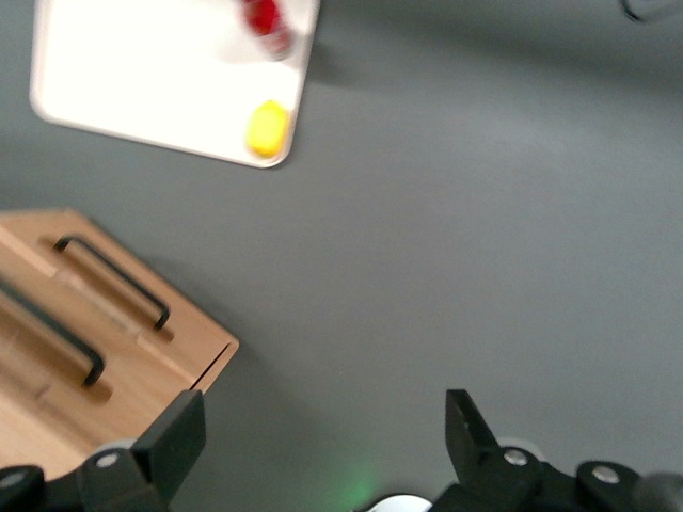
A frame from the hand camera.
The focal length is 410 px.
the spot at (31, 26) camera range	58.9 centimetres
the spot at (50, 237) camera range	53.6 centimetres
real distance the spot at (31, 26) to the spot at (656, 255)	100.5 centimetres
